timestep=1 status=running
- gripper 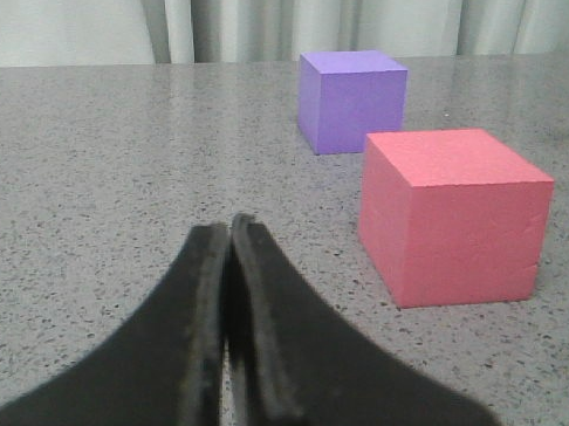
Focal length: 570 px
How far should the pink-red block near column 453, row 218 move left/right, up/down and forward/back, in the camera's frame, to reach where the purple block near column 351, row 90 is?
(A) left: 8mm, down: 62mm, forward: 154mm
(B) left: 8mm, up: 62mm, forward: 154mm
(B) left: 8mm, up: 62mm, forward: 154mm
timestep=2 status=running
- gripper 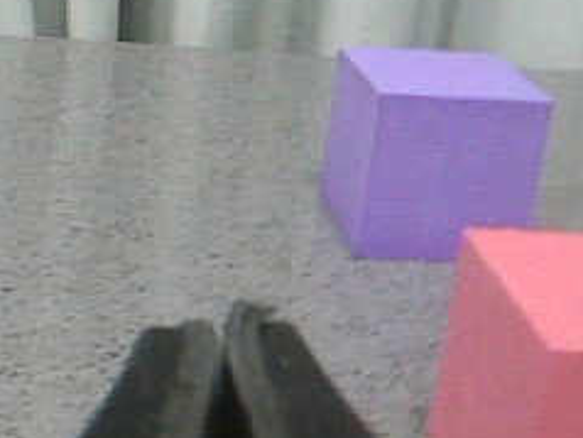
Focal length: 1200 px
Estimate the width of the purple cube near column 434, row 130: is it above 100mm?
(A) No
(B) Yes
(A) No
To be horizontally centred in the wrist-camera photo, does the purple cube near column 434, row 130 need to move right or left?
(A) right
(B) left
(B) left
